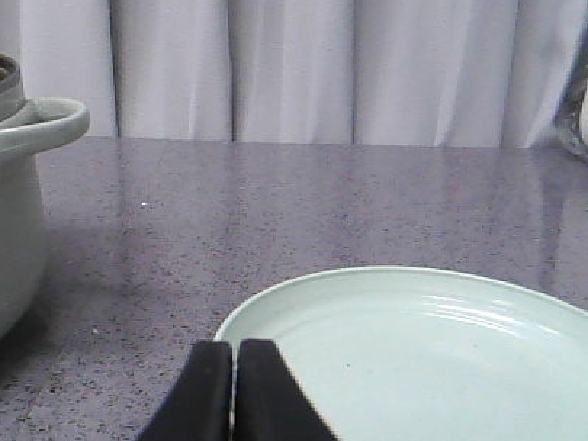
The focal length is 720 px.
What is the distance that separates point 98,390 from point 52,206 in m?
0.267

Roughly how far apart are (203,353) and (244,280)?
0.348 m

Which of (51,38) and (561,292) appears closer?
(561,292)

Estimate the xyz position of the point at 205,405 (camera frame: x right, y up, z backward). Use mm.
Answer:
(-11, -24, -93)

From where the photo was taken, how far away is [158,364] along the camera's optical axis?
361mm

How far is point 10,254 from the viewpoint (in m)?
0.330

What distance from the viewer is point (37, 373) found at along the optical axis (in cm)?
34.8

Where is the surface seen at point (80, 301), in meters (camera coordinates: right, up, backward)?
(-0.126, -0.048, -0.421)

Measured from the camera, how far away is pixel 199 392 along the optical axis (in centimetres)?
9.7

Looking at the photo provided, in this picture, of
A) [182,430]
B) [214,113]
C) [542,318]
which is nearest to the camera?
[182,430]

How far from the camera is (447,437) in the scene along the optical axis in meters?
0.312

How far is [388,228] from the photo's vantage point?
1.817ft

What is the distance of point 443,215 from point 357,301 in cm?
20.5

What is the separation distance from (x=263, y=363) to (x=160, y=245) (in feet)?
1.332

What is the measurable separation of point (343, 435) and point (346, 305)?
99 mm

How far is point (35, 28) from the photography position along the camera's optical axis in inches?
28.33

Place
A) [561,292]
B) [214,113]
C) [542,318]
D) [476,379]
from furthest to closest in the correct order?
1. [214,113]
2. [561,292]
3. [542,318]
4. [476,379]

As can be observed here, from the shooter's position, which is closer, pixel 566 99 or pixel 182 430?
pixel 182 430

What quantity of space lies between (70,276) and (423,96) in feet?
1.494

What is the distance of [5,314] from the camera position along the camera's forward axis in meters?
0.333

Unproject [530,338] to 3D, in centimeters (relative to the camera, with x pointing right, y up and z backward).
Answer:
(11.7, -5.9, -37.5)

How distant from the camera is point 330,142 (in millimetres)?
779

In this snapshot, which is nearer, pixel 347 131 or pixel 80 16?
pixel 80 16
